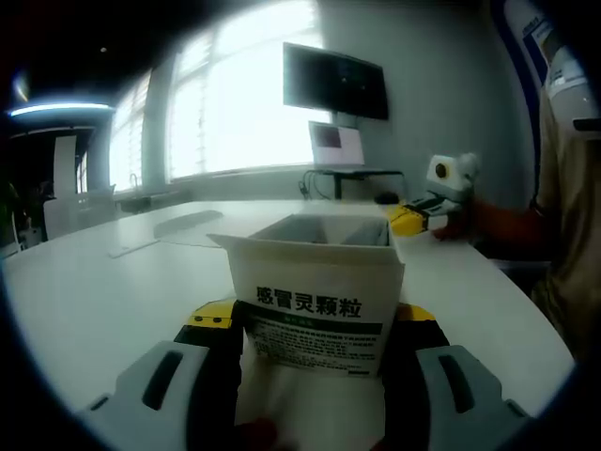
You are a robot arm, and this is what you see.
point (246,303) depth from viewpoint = 10 cm.
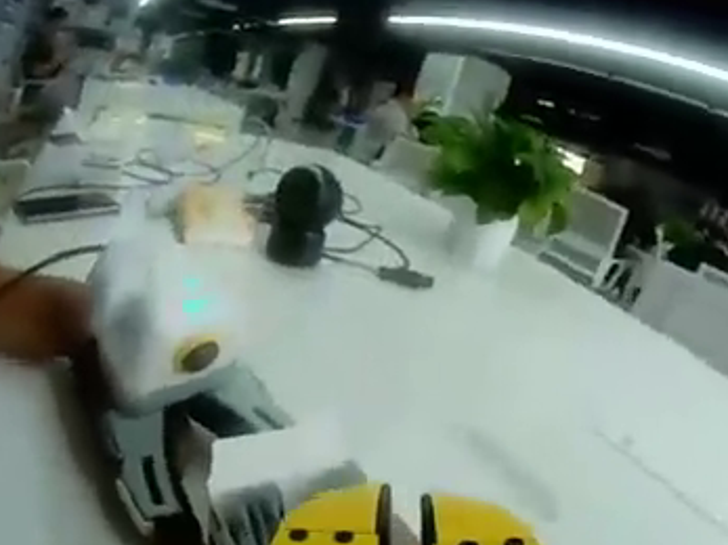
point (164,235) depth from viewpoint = 57 cm.
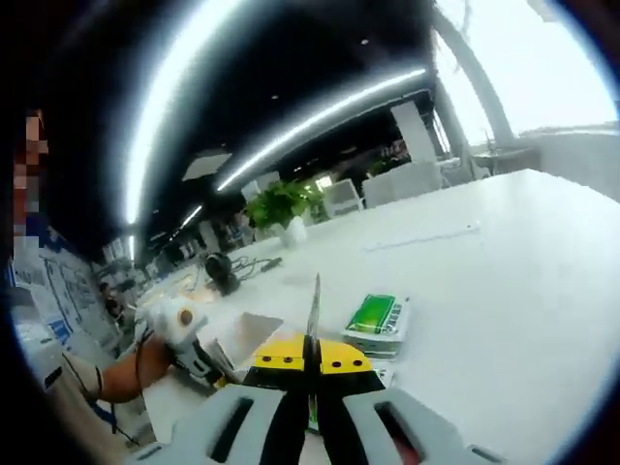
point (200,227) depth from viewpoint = 473 cm.
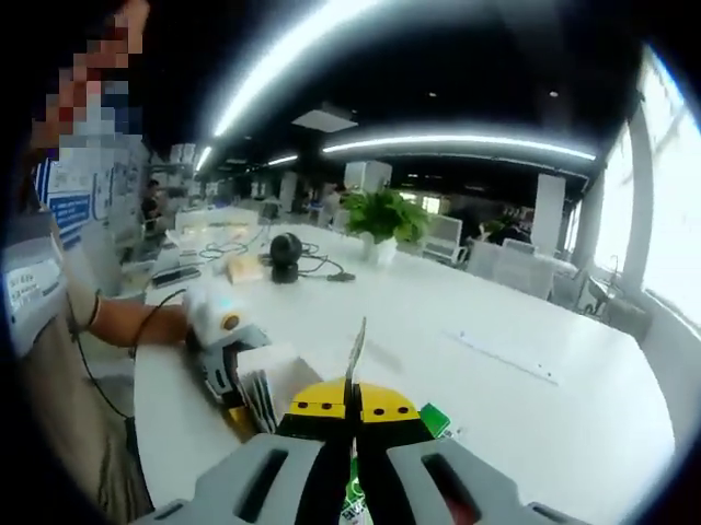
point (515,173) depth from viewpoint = 347 cm.
